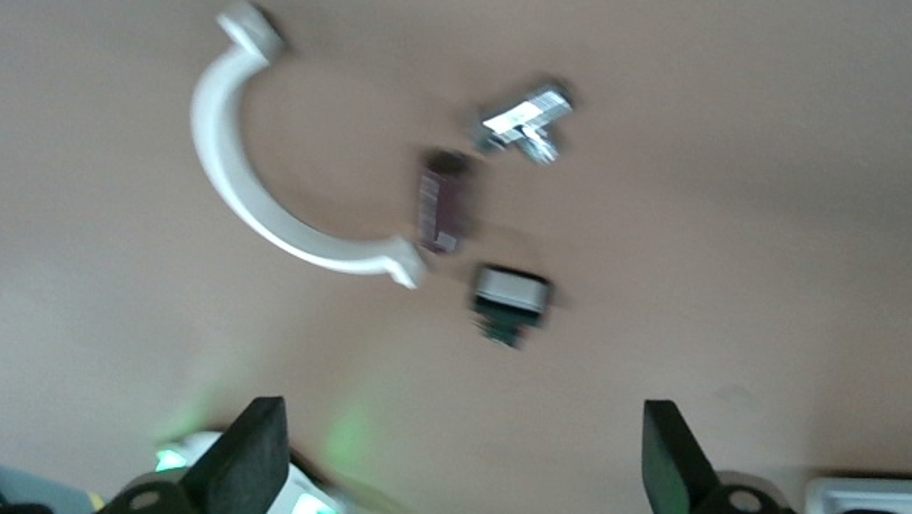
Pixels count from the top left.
Can you tell which is nearer the fingertips, the small black switch at [511, 299] or the white curved clamp at [256, 183]?
Answer: the small black switch
